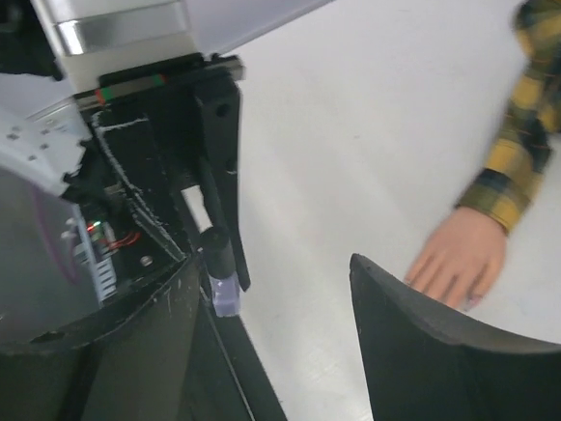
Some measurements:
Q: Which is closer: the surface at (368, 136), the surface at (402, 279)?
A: The surface at (402, 279).
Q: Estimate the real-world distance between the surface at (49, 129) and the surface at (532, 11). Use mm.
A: 725 mm.
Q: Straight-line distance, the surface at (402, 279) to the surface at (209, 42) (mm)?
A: 585 mm.
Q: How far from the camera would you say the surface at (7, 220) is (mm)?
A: 592 mm.
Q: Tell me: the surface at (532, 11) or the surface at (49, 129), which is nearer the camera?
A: The surface at (49, 129).
